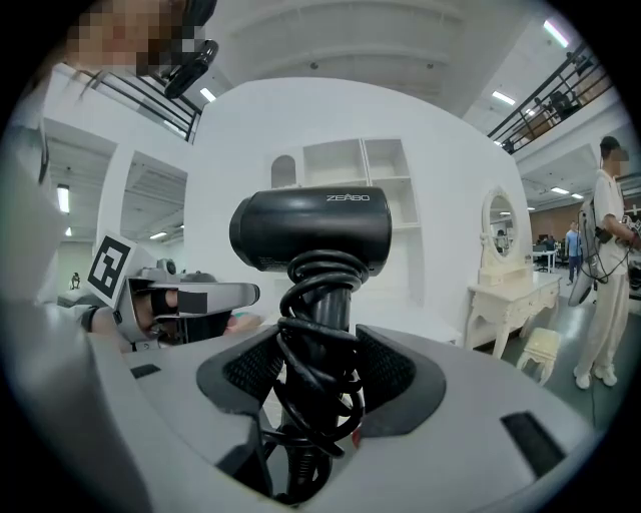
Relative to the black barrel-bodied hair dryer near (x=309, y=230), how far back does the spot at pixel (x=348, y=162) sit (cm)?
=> Looks like 100.7 cm.
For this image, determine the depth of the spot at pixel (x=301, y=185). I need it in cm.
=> The depth is 92.3 cm.
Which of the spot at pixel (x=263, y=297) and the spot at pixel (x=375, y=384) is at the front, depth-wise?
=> The spot at pixel (x=375, y=384) is nearer.
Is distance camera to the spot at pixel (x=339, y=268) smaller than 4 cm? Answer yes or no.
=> no
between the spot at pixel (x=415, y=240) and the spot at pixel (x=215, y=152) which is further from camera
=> The more distant is the spot at pixel (x=215, y=152).
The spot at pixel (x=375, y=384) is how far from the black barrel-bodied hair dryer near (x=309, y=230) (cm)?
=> Close to 11.4 cm.
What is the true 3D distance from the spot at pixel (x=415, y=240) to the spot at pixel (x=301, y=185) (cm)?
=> It's about 83.4 cm.
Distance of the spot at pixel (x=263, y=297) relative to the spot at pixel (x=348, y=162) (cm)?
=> I get 134.8 cm.
